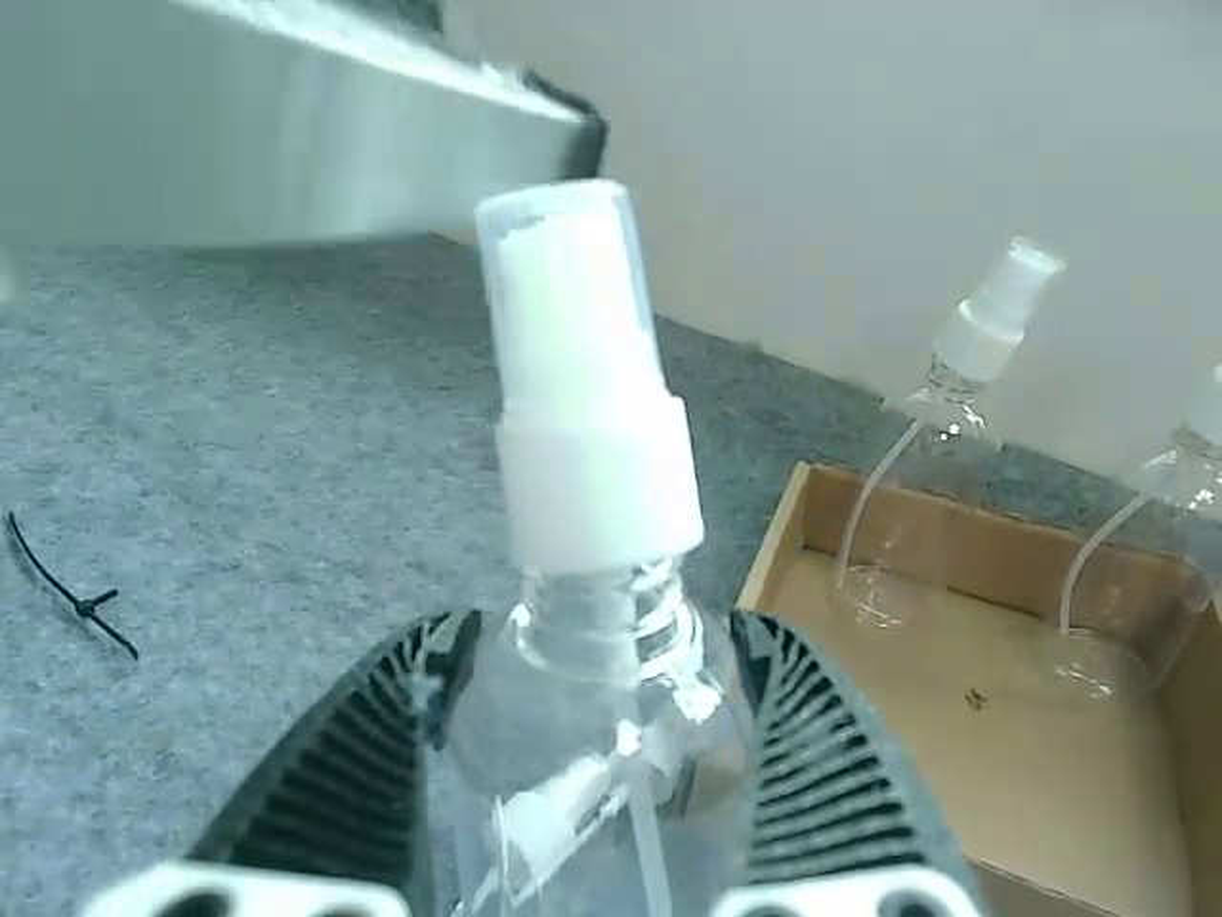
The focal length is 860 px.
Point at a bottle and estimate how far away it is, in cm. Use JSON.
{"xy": [898, 545], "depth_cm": 33.6}
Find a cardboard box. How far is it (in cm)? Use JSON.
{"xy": [1079, 801], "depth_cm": 26.9}
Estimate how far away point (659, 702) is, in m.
0.101
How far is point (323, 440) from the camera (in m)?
0.399
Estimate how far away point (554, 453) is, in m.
0.093
